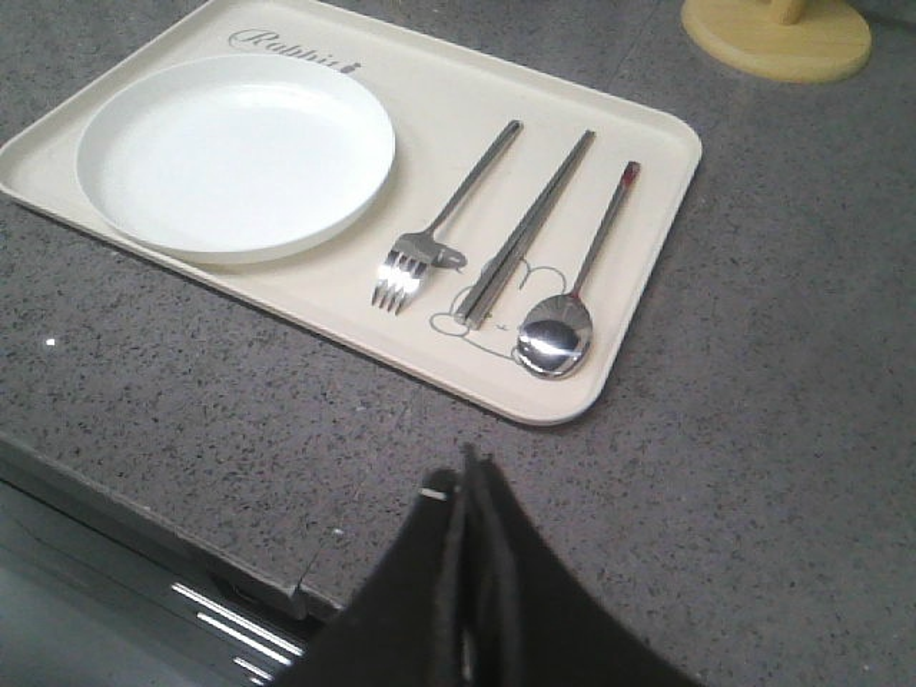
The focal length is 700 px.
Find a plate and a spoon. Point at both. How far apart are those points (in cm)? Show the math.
Plate: pixel (231, 158), depth ≈ 43.9 cm
Spoon: pixel (554, 332), depth ≈ 36.3 cm
Gap in the image plane ≈ 21.8 cm
Depth gap = 43.9 - 36.3 = 7.6 cm
Distance = √(gap in the image plane² + depth gap²) = √(21.8² + 7.6²) = 23.1 cm
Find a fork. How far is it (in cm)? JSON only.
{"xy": [415, 251], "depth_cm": 38.9}
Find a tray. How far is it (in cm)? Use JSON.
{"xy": [447, 93], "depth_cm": 49.7}
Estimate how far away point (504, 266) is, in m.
0.40
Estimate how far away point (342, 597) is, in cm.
28.8
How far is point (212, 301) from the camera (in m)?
0.38
